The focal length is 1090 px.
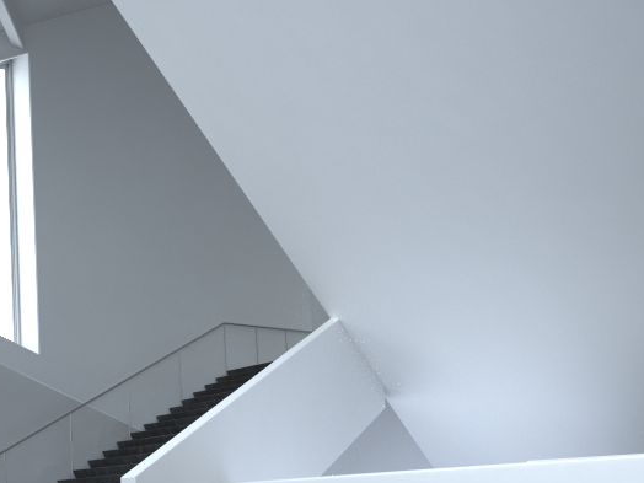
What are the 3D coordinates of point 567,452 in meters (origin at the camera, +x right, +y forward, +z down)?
(3.95, 17.16, 3.41)

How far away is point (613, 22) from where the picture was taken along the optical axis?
31.0ft

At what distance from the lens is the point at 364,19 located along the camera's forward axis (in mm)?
11646

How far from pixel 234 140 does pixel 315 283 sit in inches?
129

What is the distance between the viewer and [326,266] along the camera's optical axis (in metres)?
17.2

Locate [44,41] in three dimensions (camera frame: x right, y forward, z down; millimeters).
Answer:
(-5398, 22391, -3893)

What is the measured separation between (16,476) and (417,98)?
11.6 metres

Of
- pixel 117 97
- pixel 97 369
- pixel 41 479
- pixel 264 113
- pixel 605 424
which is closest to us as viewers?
pixel 264 113

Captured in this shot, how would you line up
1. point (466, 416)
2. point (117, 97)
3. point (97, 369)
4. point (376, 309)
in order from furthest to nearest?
point (117, 97)
point (97, 369)
point (466, 416)
point (376, 309)

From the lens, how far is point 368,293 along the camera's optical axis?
1703 centimetres

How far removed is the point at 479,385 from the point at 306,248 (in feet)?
11.5

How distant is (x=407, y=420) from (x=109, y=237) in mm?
7215

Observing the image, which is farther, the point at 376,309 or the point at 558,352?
the point at 376,309

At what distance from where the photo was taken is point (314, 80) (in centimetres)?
1319

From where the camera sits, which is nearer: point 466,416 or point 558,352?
point 558,352

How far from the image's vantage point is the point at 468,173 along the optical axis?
12666 millimetres

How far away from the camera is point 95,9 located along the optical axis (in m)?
23.7

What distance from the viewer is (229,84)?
1455 centimetres

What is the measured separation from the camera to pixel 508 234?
1315cm

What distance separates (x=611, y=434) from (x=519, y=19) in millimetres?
7762

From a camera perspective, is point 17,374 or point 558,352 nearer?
point 558,352

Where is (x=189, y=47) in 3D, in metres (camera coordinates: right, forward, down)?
(-1.67, 14.43, -2.47)

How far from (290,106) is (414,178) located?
1856 millimetres
